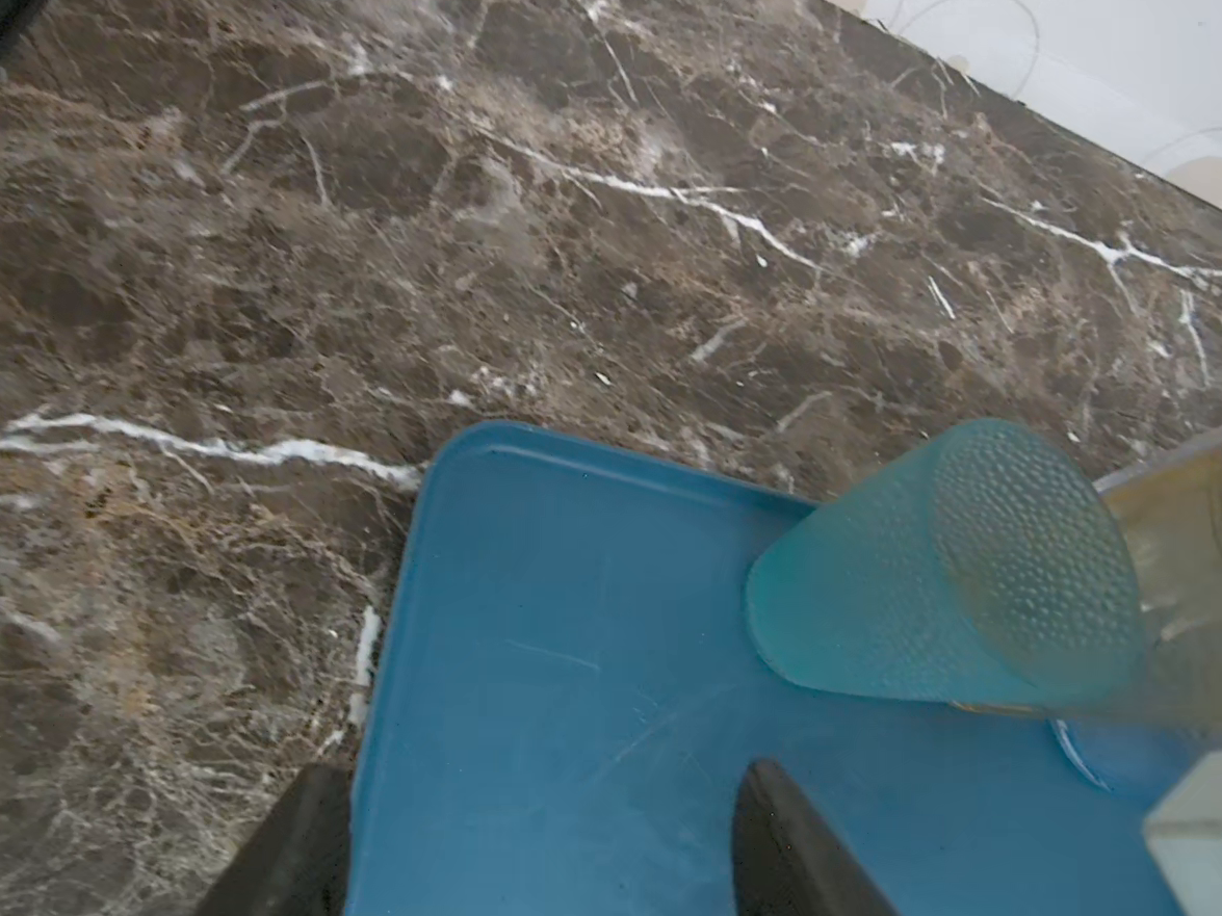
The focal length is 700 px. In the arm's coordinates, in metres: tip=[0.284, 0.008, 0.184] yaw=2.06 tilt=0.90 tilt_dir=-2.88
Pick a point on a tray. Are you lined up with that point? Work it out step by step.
Tray: at (576, 709)
Where the gripper would land if lowered vertically: (396, 763)
Offset right in the image ≈ 0.068 m
Offset up in the image ≈ 0.016 m
Image right, in the arm's axes = (cos(yaw), sin(yaw)) = (cos(2.06), sin(2.06)) = (-0.470, 0.883)
Image up, in the arm's axes = (-sin(yaw), cos(yaw)) = (-0.883, -0.470)
Move = offset right * image right + offset up * image up = 0.068 * (-0.470, 0.883) + 0.016 * (-0.883, -0.470) = (-0.046, 0.053) m
Goal = tip + move = (0.284, 0.008) + (-0.046, 0.053) = (0.238, 0.061) m
Length of the move = sqrt((-0.046)^2 + 0.053^2) = 0.070 m
Lined up (within 0.02 m)? 0.070 >= 0.02, so no
